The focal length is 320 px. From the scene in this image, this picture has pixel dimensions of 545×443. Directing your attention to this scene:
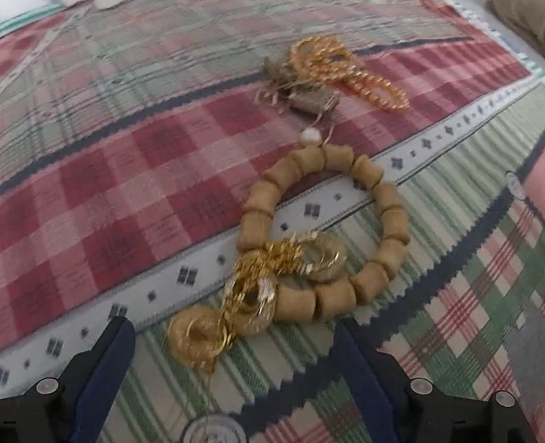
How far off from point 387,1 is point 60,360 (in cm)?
50.1

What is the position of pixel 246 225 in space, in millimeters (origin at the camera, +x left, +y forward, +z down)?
(11, 132, 2)

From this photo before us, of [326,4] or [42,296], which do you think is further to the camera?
[326,4]

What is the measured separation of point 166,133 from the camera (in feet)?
0.543

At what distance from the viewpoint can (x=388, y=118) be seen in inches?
7.74

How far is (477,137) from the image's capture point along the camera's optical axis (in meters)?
0.206

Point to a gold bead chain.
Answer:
(343,67)

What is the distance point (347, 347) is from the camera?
0.102 m

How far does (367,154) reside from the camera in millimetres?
176

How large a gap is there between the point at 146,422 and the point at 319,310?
0.262 feet

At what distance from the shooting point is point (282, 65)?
21.1cm

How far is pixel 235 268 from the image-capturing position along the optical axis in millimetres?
124

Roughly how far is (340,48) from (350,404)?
0.244 meters

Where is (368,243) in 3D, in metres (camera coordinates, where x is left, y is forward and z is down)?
(-0.046, 0.147, 0.010)

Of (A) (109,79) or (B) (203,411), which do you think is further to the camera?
(A) (109,79)

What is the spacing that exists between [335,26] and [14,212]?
306 millimetres

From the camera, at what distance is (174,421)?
97 mm

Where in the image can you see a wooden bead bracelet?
[389, 217]

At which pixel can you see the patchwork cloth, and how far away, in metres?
[54, 217], 0.132 metres

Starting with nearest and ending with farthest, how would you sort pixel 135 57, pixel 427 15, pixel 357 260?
1. pixel 357 260
2. pixel 135 57
3. pixel 427 15
